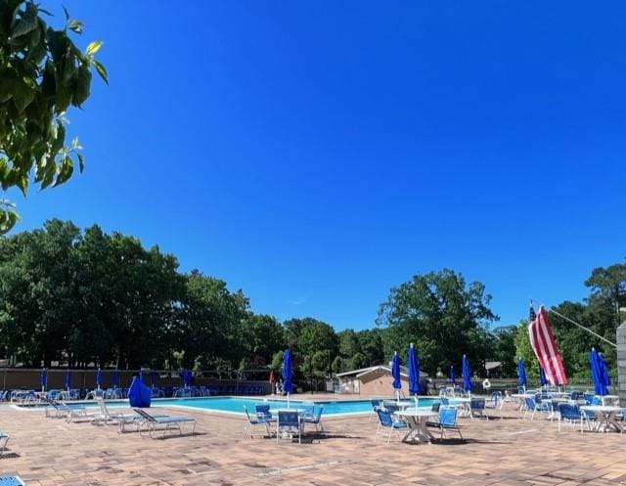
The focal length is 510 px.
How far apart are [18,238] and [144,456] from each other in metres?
32.9

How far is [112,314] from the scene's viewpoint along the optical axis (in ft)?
116

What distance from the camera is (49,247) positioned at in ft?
110

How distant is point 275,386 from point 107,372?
10.8 m

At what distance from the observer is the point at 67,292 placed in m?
32.6

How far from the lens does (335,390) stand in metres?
39.2

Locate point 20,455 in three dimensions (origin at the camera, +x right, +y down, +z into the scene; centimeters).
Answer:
(-517, 374, 901)

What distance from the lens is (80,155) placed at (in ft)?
6.93

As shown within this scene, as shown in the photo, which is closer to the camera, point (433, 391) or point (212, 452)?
point (212, 452)

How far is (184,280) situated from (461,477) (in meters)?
34.9

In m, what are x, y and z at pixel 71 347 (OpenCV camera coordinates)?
(-15.18, 6.59, 32.16)

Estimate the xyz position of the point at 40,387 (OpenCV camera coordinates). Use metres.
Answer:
(-16.06, 8.54, 30.12)

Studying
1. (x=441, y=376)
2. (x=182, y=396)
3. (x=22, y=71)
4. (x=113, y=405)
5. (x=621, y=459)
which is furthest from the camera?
(x=441, y=376)

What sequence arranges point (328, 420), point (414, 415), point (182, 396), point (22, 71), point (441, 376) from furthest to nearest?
point (441, 376), point (182, 396), point (328, 420), point (414, 415), point (22, 71)

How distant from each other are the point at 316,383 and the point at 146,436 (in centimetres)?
2766

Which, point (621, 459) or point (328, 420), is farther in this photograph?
point (328, 420)

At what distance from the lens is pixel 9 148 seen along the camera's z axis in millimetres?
1811

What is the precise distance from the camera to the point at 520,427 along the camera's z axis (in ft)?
44.1

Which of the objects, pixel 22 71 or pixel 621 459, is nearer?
pixel 22 71

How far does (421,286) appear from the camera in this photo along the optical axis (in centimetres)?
4766

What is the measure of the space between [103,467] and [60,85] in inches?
308

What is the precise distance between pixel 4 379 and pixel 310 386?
1983cm

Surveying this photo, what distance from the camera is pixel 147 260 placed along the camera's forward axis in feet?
127
